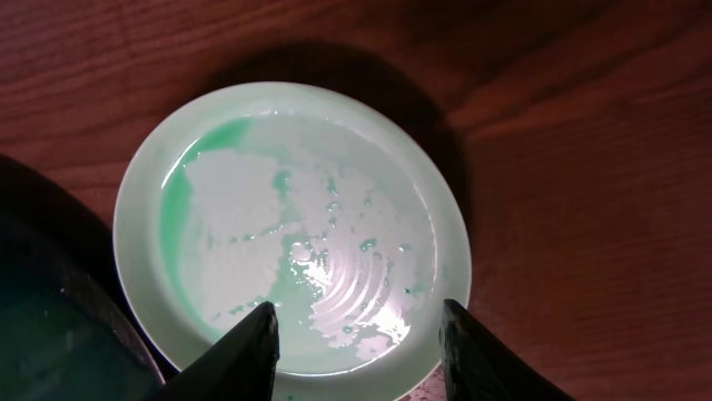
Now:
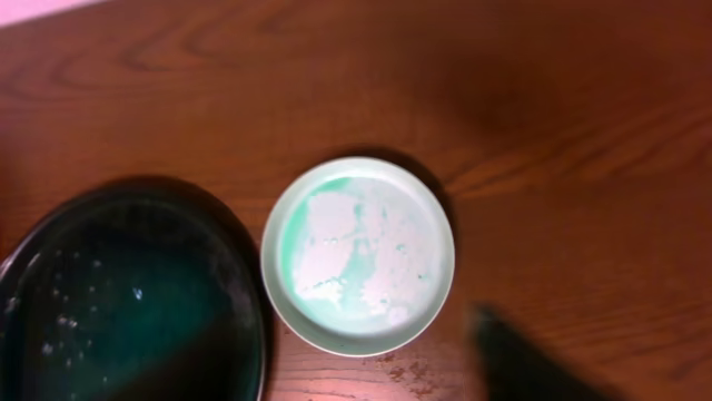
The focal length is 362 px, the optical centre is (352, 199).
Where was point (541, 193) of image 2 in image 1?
[642, 115]
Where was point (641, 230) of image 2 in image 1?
out of view
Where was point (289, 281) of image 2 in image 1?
[188, 305]
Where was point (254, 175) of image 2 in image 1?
[80, 120]
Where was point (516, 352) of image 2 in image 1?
on the gripper
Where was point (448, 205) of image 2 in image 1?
[455, 153]
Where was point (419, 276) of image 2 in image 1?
[407, 290]
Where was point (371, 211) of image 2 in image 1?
[305, 181]
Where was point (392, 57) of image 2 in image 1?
out of view
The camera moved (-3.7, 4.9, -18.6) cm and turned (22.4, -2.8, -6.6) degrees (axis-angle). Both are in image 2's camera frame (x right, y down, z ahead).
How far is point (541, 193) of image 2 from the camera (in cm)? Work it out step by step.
Match in image 1: (642, 115)
Lens distortion: small
With the camera's turn undone = (642, 115) rotated by (-22.4, 2.8, 6.6) degrees = (674, 294)
Parallax in x = 674 − 541 = 133 px
Pixels from centre = 674 − 352 = 322 px
Depth = (focal length × move right − pixels from centre × move ahead) ÷ parallax = (362 × (-3.7) − 322 × (-18.6)) ÷ 133 = (-1339.4 − (-5989.2)) ÷ 133 = 4649.8 ÷ 133 = 35.0 cm
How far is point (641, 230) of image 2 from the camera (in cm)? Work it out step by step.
Match in image 1: out of view, so can't triangulate
Depth ≈ 32.8 cm
